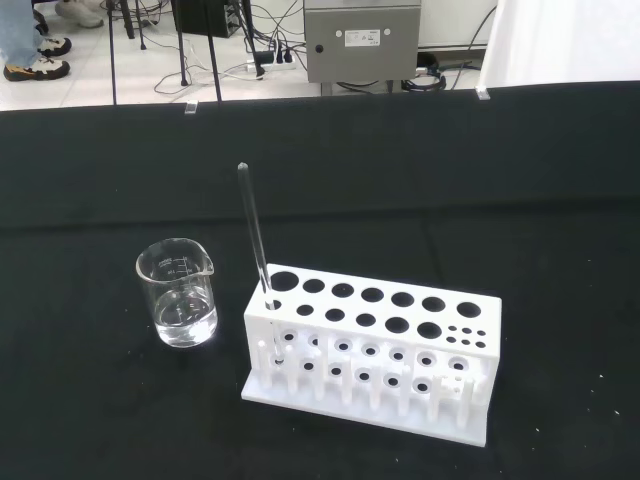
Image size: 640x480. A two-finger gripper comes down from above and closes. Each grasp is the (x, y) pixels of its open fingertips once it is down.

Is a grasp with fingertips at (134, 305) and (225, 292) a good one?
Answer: Yes

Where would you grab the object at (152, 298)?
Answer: [[131, 292], [221, 270]]

